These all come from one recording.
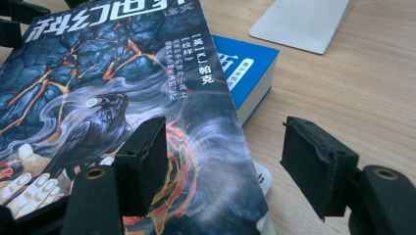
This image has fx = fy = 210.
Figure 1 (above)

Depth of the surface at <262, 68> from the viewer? The surface at <262, 68> sits about 5.8 inches away.
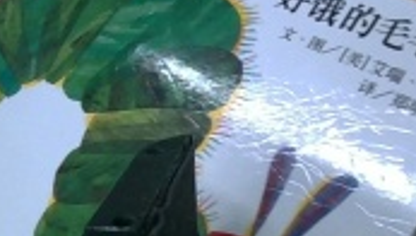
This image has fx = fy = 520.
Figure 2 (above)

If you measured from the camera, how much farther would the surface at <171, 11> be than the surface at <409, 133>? by 1.7 inches
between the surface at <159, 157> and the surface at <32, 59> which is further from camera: Probably the surface at <32, 59>.
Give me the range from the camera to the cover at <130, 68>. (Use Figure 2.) Looks like 5.7 inches.
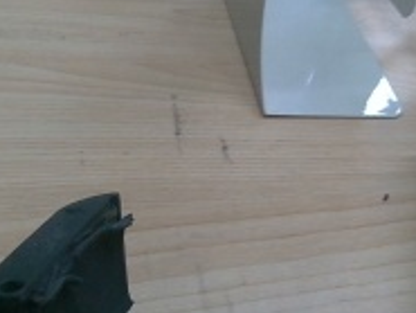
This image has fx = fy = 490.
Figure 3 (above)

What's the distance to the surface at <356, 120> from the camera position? Close to 10.2 inches.
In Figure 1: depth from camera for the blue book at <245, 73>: Close to 5.8 inches.
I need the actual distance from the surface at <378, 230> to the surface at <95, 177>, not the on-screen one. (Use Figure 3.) Somewhere around 4.9 inches.
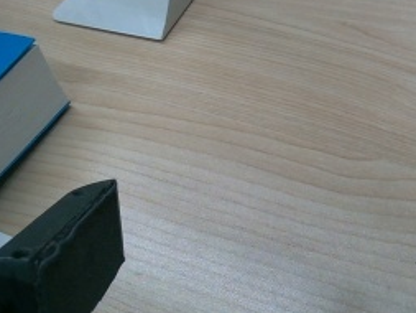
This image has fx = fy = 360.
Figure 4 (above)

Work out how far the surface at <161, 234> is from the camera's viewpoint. 5.8 inches from the camera.
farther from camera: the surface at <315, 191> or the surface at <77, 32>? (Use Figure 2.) The surface at <77, 32> sits farther back.
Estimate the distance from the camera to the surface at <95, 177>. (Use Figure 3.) 8.4 inches, roughly.
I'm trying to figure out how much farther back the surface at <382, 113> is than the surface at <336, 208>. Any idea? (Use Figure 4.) The surface at <382, 113> is farther by 1.0 inches.
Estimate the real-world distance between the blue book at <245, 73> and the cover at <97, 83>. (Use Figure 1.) Approximately 4.2 inches.
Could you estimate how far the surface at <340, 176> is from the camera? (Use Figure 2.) I'd estimate 3.9 inches.
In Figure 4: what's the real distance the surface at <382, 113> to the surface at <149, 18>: I'd say 5.9 inches.
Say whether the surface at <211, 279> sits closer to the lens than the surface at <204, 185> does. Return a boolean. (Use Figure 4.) True
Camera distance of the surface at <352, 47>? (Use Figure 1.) I'd estimate 8.0 inches.
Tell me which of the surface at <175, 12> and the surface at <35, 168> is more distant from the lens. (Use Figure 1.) The surface at <175, 12>, it's more distant.
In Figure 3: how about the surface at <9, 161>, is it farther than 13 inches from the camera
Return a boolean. False
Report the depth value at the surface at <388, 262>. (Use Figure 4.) Close to 5.1 inches.
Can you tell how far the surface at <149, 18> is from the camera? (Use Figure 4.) Looks like 9.1 inches.
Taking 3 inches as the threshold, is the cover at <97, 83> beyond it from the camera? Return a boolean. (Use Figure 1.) True
